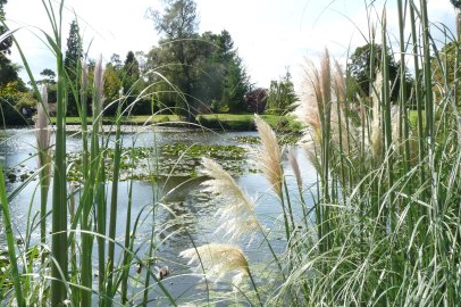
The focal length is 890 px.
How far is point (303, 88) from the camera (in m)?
5.309
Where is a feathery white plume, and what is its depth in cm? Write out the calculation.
Pixel: (231, 202)
Opposite edges: (206, 158), (250, 237)
Apparent size = sqrt((250 - 206)^2 + (237 - 158)^2) = 90 px
Physical size: about 50.0 cm
Distance from the camera = focal length * physical size / apparent size = 890 * 50.0 / 90 = 494.4 cm
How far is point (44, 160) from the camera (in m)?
3.699
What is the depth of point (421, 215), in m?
3.907
